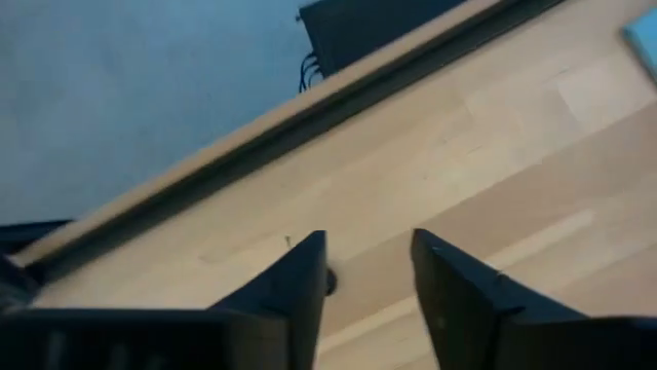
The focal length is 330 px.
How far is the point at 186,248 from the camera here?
27.8cm

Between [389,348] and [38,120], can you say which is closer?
[389,348]

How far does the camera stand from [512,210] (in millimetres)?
263

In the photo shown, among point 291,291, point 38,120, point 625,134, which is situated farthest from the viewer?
point 38,120

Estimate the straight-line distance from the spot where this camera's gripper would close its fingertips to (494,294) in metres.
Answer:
0.051

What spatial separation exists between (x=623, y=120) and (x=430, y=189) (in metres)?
0.160

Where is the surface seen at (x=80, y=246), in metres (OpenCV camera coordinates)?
(-0.207, 0.048, 0.272)

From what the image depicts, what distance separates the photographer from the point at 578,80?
26.1 cm

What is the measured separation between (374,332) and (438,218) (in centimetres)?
10.6

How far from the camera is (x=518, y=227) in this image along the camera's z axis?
0.262 m

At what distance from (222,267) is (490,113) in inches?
9.92

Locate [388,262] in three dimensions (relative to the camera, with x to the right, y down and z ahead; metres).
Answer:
(0.046, 0.060, 0.268)

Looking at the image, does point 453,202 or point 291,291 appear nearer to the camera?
point 291,291

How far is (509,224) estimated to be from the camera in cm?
26.3

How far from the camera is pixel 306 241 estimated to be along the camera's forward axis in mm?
95

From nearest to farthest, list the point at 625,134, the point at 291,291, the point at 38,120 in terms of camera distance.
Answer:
the point at 291,291 < the point at 625,134 < the point at 38,120

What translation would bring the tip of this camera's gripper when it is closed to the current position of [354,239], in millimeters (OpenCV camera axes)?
(9, 23, 160)

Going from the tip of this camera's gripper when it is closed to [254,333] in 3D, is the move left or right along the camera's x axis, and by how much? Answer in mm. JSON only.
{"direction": "left", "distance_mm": 20}

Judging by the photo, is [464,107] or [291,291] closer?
[291,291]

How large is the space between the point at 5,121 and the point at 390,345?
1105 millimetres

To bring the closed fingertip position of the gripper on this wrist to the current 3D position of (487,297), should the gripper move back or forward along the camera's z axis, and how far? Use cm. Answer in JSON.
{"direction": "back", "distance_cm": 4.8}

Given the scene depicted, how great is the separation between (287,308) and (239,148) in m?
0.224

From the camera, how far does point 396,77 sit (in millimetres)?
255

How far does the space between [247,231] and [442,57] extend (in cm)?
20.7

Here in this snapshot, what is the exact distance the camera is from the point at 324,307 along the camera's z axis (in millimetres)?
270

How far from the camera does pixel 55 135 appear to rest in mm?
841

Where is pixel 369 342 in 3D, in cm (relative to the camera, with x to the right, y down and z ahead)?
(3.0, 12.5, 26.8)
